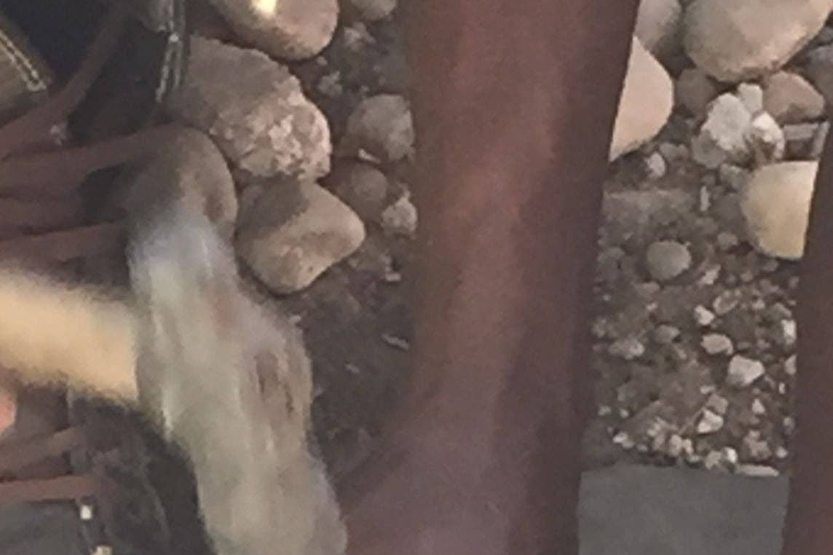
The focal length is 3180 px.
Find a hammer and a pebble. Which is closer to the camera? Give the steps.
Hammer: at (164, 375), depth ≈ 66.2 cm
Pebble: at (253, 111), depth ≈ 107.5 cm
Compare the depths: 66.2 < 107.5
Answer: hammer
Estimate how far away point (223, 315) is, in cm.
65.7
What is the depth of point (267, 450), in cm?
68.4
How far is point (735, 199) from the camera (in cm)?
110.8
